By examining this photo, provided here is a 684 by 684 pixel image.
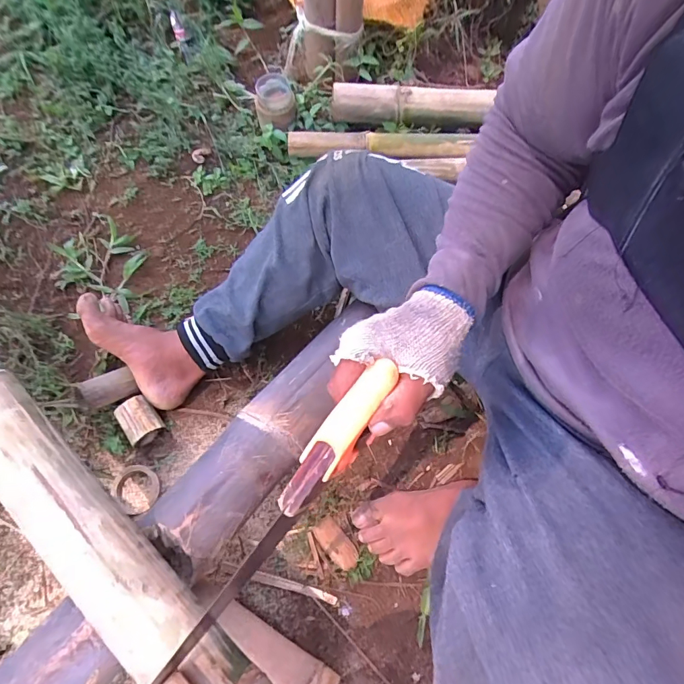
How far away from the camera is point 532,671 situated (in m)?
0.20

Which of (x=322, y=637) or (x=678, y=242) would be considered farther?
(x=322, y=637)

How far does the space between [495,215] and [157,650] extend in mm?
483

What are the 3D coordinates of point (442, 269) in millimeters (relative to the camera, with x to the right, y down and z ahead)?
(85, -61, 359)

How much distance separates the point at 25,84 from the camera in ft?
3.03

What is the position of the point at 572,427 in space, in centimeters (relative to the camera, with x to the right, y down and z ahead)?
(17.9, 6.6, 33.2)

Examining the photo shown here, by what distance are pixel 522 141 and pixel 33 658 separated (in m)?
0.66

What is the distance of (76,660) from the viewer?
0.42 metres

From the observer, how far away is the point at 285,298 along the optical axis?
0.60m

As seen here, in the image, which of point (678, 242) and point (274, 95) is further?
point (274, 95)

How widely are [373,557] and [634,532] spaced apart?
1.284ft

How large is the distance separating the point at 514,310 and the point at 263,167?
64.8 cm

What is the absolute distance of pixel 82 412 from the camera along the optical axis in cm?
66.7

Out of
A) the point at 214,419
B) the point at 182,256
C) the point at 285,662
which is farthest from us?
the point at 182,256

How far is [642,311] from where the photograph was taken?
23.8 cm

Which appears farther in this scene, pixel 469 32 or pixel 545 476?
pixel 469 32

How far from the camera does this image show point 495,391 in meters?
0.42

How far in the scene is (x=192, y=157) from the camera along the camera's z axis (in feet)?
2.87

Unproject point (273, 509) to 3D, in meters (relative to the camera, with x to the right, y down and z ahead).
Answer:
(-0.099, 0.242, 0.616)

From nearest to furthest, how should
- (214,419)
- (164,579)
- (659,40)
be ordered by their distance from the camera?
(659,40) < (164,579) < (214,419)

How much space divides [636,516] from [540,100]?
0.29 m

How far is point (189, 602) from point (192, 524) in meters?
0.08

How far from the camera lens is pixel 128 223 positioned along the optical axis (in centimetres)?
82.9
